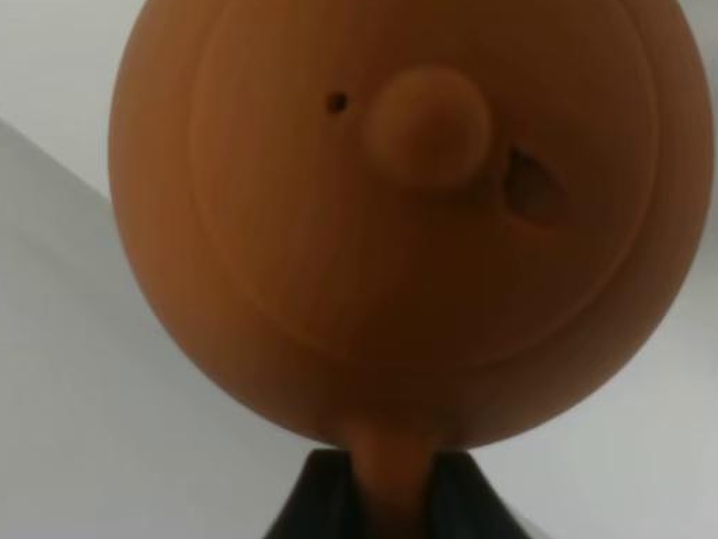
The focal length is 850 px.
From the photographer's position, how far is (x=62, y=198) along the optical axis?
1.204 feet

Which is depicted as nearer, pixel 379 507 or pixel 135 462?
pixel 379 507

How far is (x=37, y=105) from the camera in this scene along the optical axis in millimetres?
327

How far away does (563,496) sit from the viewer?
33.4 cm

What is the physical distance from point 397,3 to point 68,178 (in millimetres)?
292

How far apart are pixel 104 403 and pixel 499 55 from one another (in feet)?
1.053

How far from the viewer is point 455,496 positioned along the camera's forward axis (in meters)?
0.091

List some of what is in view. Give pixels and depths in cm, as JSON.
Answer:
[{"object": "brown teapot", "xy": [408, 187], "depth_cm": 9.3}]

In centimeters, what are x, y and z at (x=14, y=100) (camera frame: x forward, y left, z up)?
(33.2, 13.3, 6.5)

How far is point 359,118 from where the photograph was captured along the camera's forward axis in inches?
3.64

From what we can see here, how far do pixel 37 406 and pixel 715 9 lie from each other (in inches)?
12.30

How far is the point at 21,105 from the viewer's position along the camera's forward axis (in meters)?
0.333

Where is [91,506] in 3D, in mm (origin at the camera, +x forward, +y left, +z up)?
(372, 115, -102)

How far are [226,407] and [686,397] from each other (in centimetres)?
19.7

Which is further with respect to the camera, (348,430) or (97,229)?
(97,229)

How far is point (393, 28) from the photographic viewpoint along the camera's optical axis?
9.1 cm

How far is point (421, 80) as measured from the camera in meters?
0.091
